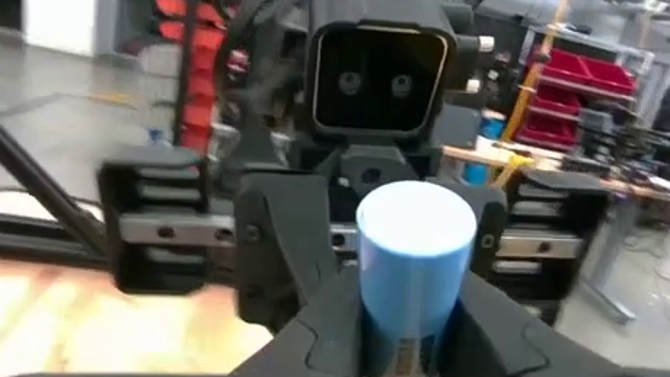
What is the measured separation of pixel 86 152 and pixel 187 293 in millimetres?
3228

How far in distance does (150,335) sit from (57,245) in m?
0.17

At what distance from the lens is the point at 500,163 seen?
2190 mm

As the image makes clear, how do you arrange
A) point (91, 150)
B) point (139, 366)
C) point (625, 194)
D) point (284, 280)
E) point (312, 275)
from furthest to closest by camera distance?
point (91, 150), point (625, 194), point (139, 366), point (284, 280), point (312, 275)

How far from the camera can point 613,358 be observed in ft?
7.08

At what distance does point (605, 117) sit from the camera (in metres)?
4.19

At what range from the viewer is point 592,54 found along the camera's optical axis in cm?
488.8

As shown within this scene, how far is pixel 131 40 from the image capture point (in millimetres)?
5081

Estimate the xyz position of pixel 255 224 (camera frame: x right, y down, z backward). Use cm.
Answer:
(-2.6, 1.2, -15.5)

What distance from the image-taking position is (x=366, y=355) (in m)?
0.09

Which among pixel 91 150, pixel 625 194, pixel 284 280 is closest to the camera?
pixel 284 280

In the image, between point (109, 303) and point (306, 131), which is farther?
point (109, 303)

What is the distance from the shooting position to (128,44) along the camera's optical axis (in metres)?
5.09

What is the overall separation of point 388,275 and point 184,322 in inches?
17.60

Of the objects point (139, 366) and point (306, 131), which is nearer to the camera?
point (306, 131)

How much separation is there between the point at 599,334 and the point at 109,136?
334.4cm

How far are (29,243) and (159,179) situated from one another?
45.4 centimetres

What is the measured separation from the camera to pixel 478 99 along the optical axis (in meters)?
2.23

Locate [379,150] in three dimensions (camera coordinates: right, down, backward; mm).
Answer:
(17, -15, -183)

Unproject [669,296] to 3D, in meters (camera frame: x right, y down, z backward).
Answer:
(2.177, 0.702, -2.981)

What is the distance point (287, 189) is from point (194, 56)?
7.934 feet

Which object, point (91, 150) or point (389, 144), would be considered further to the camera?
point (91, 150)

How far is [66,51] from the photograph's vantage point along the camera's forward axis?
5.21 m
